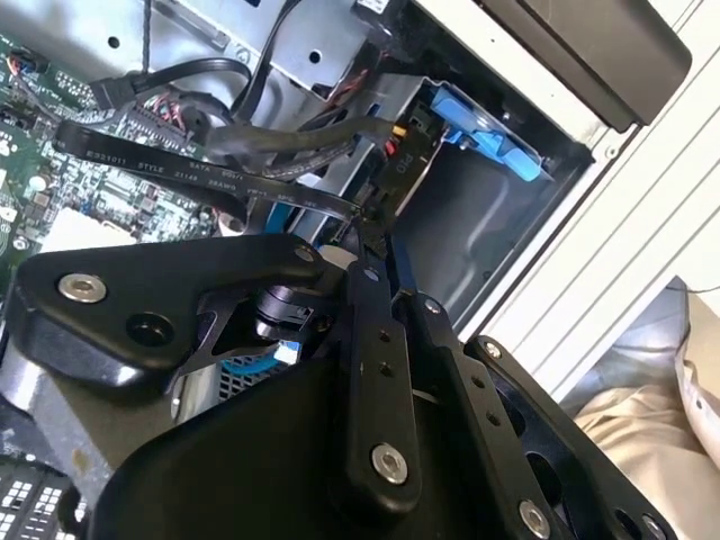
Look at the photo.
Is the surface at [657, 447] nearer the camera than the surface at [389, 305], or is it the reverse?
the surface at [389, 305]
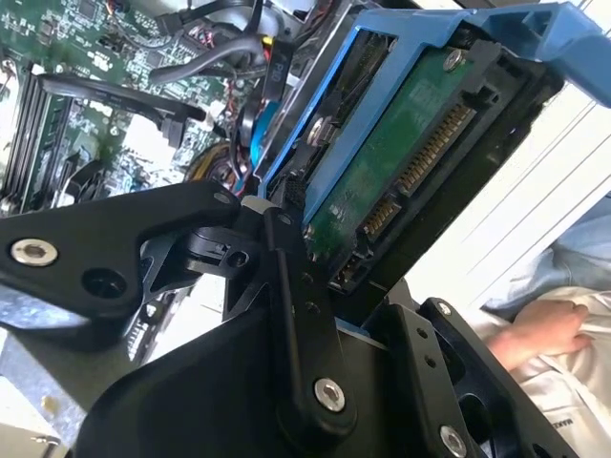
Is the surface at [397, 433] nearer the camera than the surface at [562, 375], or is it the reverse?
the surface at [397, 433]
